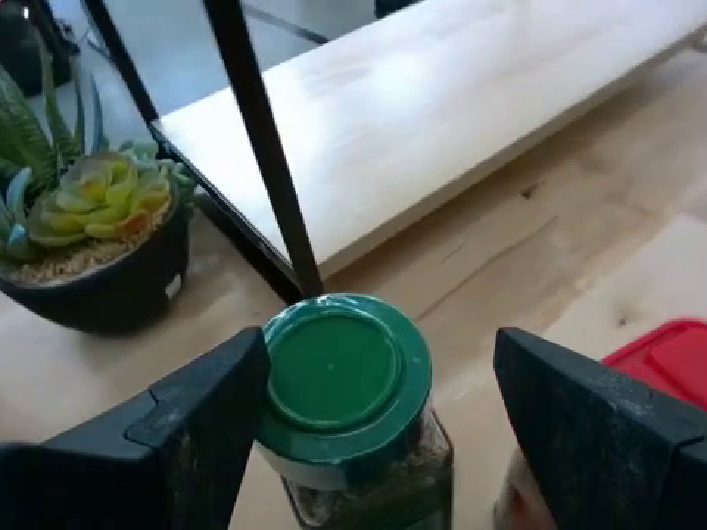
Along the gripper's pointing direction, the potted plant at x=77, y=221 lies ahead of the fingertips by 11 cm.
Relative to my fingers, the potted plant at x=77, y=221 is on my left.
